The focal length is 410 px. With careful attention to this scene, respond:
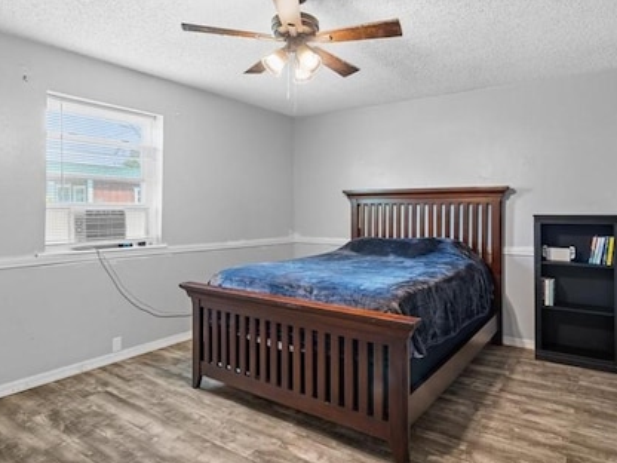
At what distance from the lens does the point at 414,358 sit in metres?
2.26

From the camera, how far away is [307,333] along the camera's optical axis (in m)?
2.46

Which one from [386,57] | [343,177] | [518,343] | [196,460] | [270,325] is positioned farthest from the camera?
[343,177]

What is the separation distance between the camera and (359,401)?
87.9 inches

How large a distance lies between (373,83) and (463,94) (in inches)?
38.8

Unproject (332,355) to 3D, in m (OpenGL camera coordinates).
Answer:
(0.15, -0.70, -2.34)

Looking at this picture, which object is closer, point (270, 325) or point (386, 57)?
point (270, 325)

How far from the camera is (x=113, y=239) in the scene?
3753 mm

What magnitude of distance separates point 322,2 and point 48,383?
10.8 ft

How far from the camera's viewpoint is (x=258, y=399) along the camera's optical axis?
9.42 feet

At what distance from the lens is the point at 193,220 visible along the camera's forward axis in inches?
169

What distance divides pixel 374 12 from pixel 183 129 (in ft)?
7.83

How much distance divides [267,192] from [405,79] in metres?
2.17

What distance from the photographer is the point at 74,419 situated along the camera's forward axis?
8.80ft

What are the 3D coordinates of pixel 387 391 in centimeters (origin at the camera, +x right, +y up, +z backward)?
(42, -83, -214)

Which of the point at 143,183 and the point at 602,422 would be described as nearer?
the point at 602,422

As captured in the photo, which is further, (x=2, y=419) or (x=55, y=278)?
(x=55, y=278)

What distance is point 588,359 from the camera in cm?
321

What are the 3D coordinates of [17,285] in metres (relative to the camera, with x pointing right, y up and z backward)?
(-2.06, -0.38, -3.13)

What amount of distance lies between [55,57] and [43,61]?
0.33 feet

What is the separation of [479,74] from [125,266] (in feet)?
11.8

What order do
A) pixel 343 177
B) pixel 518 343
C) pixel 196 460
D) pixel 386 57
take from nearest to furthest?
pixel 196 460 → pixel 386 57 → pixel 518 343 → pixel 343 177

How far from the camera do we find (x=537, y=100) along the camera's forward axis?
3643 mm
